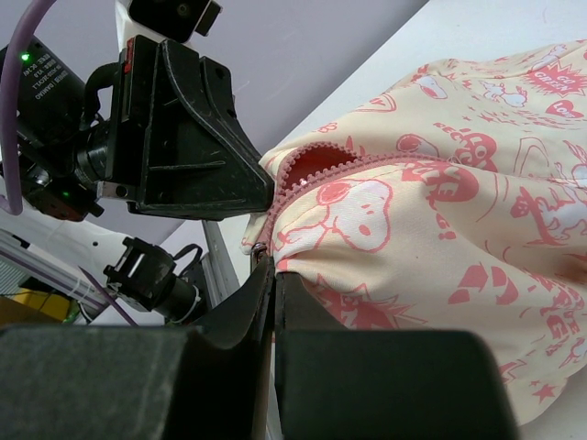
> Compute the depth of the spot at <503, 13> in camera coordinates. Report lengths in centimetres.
About 56.7 centimetres.
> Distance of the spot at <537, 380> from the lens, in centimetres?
About 20.2 centimetres.
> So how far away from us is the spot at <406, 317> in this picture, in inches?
About 5.7 inches.
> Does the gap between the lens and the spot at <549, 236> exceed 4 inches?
Yes.
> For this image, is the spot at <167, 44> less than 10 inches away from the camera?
Yes.
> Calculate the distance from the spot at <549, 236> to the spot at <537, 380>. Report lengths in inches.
About 3.5 inches.
